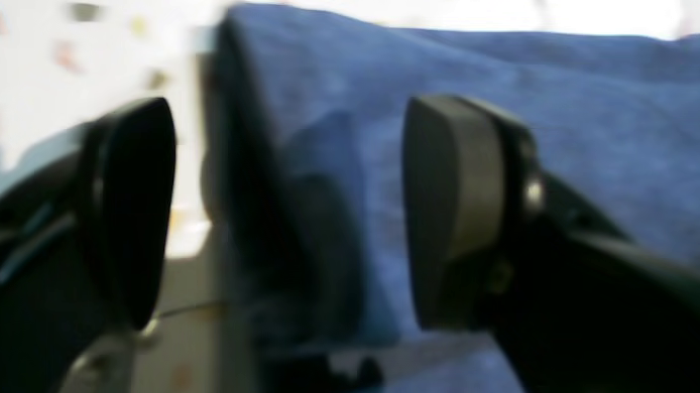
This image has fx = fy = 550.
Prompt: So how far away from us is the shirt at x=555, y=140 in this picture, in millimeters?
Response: 180 millimeters

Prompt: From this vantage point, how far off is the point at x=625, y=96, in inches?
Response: 8.0 inches

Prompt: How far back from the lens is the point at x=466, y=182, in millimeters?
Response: 84 millimeters

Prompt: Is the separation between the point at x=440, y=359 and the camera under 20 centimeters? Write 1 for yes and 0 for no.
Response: 1

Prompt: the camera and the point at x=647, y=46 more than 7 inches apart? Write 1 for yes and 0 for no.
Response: 1

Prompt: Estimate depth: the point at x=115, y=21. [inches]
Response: 6.3 inches

